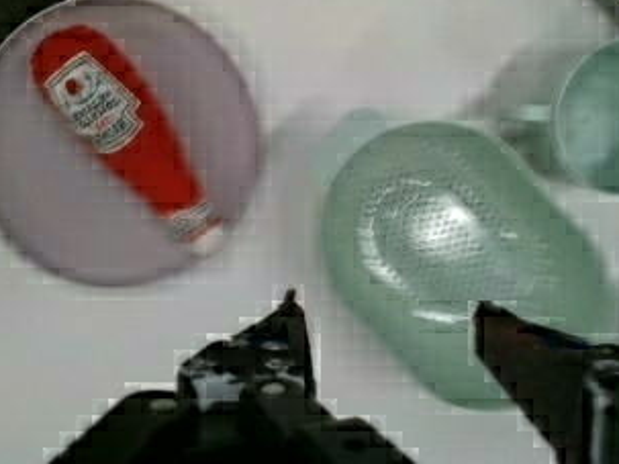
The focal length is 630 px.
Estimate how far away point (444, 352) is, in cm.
53.3
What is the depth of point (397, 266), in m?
0.542
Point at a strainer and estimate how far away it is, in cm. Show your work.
Location: (505, 254)
Endpoints: (374, 330), (540, 191)
Apparent size = sqrt((540 - 374)**2 + (330 - 191)**2) = 217 px
Physical size ~ 17.9 cm
Distance from the camera = focal length * physical size / apparent size = 630 * 17.9 / 217 = 52.0 cm
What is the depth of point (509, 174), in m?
0.522
